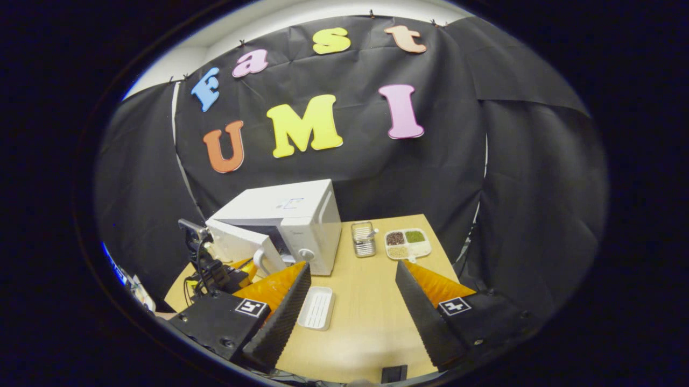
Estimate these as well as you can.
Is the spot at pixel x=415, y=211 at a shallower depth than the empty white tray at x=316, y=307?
nope
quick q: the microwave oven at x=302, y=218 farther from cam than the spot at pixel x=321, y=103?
nope
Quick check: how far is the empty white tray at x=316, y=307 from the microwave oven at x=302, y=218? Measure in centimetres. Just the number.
28.2
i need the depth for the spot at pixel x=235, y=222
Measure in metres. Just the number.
0.460
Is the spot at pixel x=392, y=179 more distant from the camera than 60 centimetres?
yep
